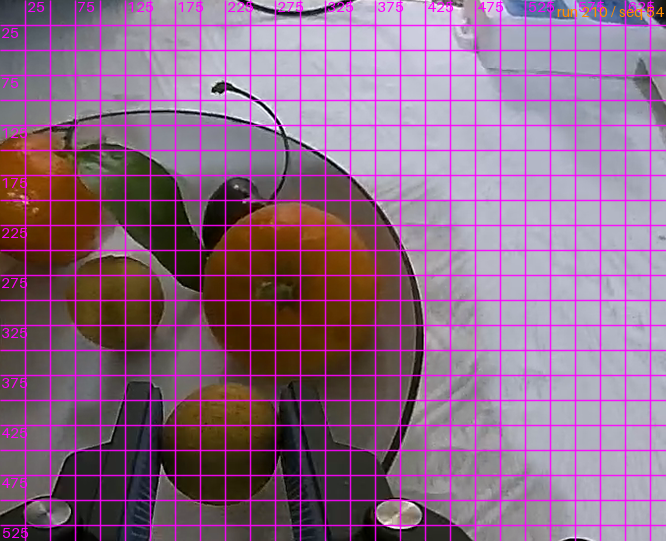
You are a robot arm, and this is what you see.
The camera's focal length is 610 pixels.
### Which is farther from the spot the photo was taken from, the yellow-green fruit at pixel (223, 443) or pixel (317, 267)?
pixel (317, 267)

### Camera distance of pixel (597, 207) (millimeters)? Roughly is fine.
204

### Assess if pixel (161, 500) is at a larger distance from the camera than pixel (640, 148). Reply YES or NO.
NO

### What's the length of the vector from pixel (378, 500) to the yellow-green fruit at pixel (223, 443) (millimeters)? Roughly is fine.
34

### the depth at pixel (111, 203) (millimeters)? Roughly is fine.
158

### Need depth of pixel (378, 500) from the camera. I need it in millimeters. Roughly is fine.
87

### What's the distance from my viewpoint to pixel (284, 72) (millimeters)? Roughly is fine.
267

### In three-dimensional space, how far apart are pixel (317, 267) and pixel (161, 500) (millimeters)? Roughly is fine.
66

